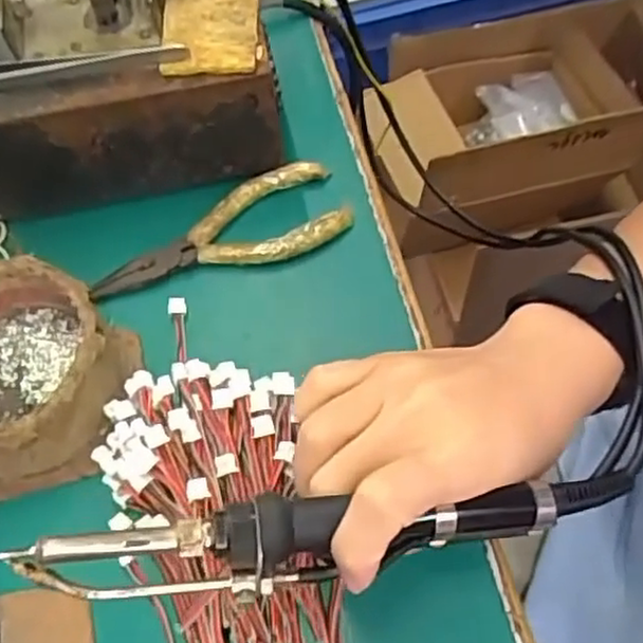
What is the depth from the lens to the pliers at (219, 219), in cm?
35.9
